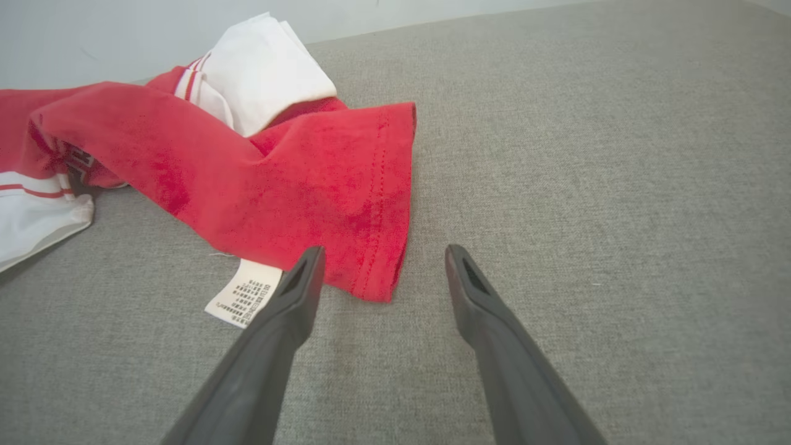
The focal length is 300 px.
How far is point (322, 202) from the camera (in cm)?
12.8
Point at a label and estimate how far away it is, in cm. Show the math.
Location: (243, 297)
Endpoints: (224, 321), (265, 266)
Span in the image = sqrt((265 - 224)^2 + (321 - 266)^2) = 69 px
Real span: about 2.9 cm
Distance from the camera = focal length * real span / span in the image = 300 * 2.9 / 69 = 12.6 cm
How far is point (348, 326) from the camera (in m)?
0.123
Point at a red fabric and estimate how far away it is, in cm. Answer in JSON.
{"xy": [292, 189], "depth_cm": 12.9}
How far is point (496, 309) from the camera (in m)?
0.078
